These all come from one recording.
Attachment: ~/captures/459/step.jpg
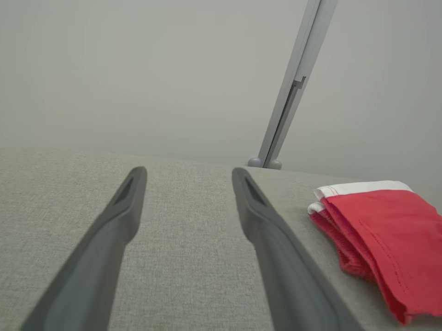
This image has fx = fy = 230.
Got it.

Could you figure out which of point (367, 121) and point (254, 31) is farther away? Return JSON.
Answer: {"answer": "point (367, 121)"}
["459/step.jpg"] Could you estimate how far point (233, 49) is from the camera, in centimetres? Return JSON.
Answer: {"answer_cm": 56.5}
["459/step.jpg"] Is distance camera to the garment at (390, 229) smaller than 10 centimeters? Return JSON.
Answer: {"answer": false}
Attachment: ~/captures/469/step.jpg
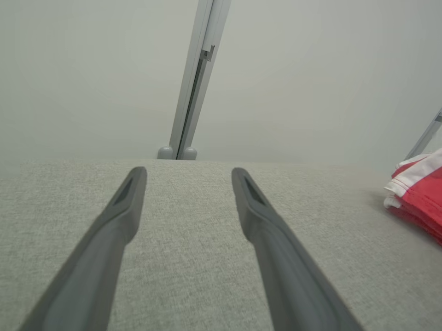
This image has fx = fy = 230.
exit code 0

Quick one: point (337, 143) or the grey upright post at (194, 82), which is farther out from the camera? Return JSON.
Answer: {"answer": "point (337, 143)"}
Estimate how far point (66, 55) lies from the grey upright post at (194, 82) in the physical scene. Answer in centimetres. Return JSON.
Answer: {"answer_cm": 27.7}
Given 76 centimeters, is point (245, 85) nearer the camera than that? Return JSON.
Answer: {"answer": true}
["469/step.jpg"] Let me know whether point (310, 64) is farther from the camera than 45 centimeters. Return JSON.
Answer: {"answer": true}
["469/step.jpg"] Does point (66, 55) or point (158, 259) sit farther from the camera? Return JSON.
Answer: {"answer": "point (66, 55)"}
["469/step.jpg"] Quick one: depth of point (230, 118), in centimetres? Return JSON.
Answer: {"answer_cm": 61.8}
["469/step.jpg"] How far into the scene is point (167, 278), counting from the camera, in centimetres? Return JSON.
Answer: {"answer_cm": 14.9}
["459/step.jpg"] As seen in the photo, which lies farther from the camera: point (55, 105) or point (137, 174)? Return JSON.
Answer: {"answer": "point (55, 105)"}
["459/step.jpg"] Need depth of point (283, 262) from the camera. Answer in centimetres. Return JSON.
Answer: {"answer_cm": 6.5}
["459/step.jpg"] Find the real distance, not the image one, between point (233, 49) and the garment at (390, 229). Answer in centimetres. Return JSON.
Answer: {"answer_cm": 50.3}
